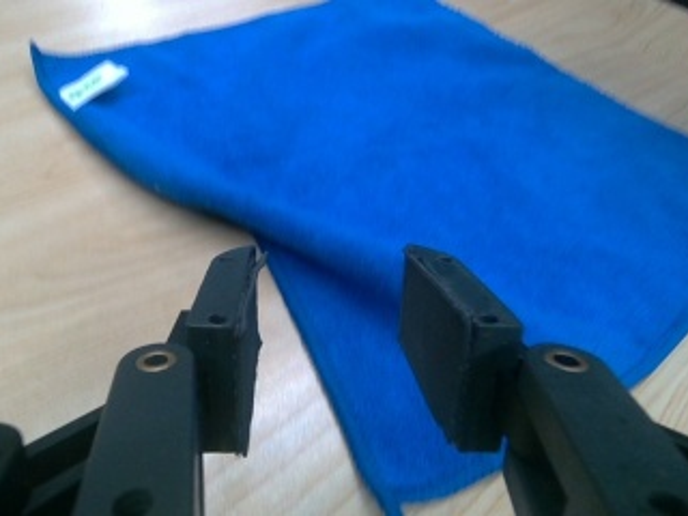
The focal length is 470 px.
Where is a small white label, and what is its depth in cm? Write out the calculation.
Location: (106, 76)
Opposite edges: (65, 100), (120, 66)
Size in the image = √((120 − 65)² + (100 − 66)²) = 65 px
Physical size ≈ 3.5 cm
Depth = focal length × physical size ÷ size in the image = 470 × 3.5 ÷ 65 = 25.3 cm
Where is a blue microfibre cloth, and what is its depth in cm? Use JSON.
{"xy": [349, 123], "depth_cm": 25.6}
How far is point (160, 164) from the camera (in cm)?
21.4
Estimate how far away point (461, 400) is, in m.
0.077
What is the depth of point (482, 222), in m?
0.219
